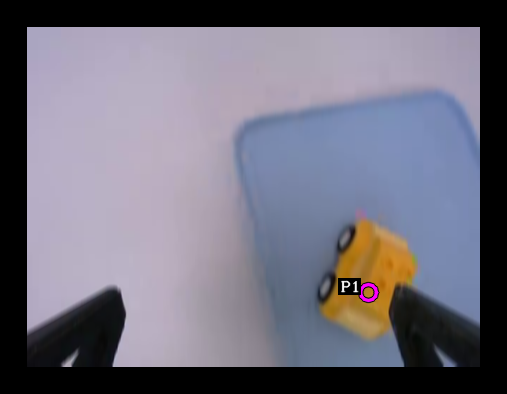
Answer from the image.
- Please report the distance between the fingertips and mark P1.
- Approx. 5.5 inches.
